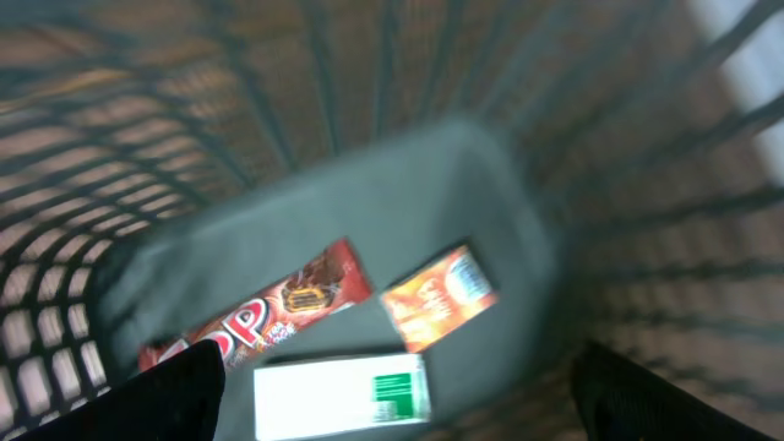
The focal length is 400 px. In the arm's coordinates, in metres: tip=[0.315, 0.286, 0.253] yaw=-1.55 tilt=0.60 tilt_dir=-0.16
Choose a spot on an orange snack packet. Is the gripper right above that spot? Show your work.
Orange snack packet: at (445, 294)
Going straight down, the gripper lands at: (357, 301)
Error right in the image ≈ 0.066 m
Error up in the image ≈ 0.007 m
Image right, in the arm's axes = (cos(yaw), sin(yaw)) = (cos(-1.55), sin(-1.55)) = (0.021, -1.000)
Image up, in the arm's axes = (-sin(yaw), cos(yaw)) = (1.000, 0.021)
Move = error right × image right + error up × image up = 0.066 × (0.021, -1.000) + 0.007 × (1.000, 0.021) = (0.008, -0.066) m
New position = tip + move = (0.315, 0.286) + (0.008, -0.066) = (0.323, 0.220) m
Distance to move = √(0.008² + (-0.066)²) = 0.066 m
Lined up (within 0.02 m)? 0.066 ≥ 0.02, so no
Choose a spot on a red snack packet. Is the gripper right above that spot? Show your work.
Red snack packet: at (327, 286)
Going straight down, the gripper lands at: (357, 301)
Error right in the image ≈ -0.024 m
Error up in the image ≈ 0.011 m
Image right, in the arm's axes = (cos(yaw), sin(yaw)) = (cos(-1.55), sin(-1.55)) = (0.021, -1.000)
Image up, in the arm's axes = (-sin(yaw), cos(yaw)) = (1.000, 0.021)
Move = error right × image right + error up × image up = -0.024 × (0.021, -1.000) + 0.011 × (1.000, 0.021) = (0.010, 0.024) m
New position = tip + move = (0.315, 0.286) + (0.010, 0.024) = (0.325, 0.310) m
Distance to move = √(0.010² + 0.024²) = 0.026 m
Lined up (within 0.02 m)? 0.026 ≥ 0.02, so no
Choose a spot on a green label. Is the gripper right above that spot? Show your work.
Green label: at (393, 393)
Going straight down, the gripper lands at: (357, 301)
Error right in the image ≈ 0.029 m
Error up in the image ≈ -0.068 m
Image right, in the arm's axes = (cos(yaw), sin(yaw)) = (cos(-1.55), sin(-1.55)) = (0.021, -1.000)
Image up, in the arm's axes = (-sin(yaw), cos(yaw)) = (1.000, 0.021)
Move = error right × image right + error up × image up = 0.029 × (0.021, -1.000) + (-0.068) × (1.000, 0.021) = (-0.067, -0.030) m
New position = tip + move = (0.315, 0.286) + (-0.067, -0.030) = (0.248, 0.256) m
Distance to move = √((-0.067)² + (-0.030)²) = 0.073 m
Lined up (within 0.02 m)? 0.073 ≥ 0.02, so no
